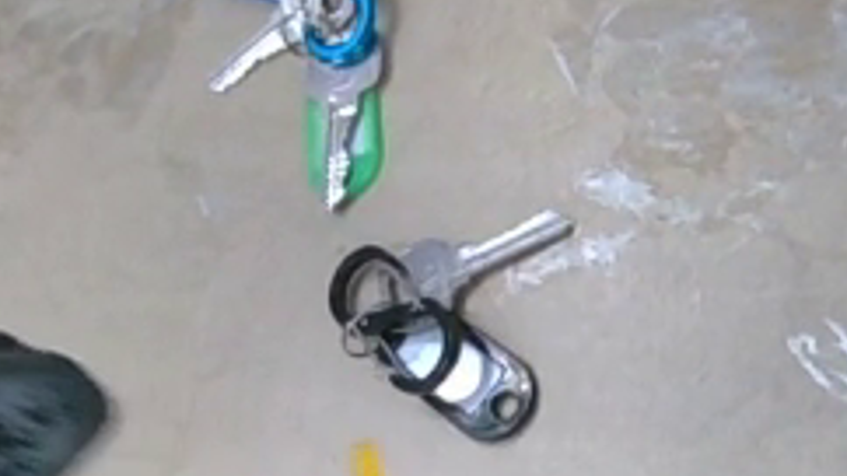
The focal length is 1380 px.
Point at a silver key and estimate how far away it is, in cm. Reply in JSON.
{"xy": [439, 267], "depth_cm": 34.9}
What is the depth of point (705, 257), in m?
0.313
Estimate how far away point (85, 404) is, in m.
0.175
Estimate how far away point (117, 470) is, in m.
0.390
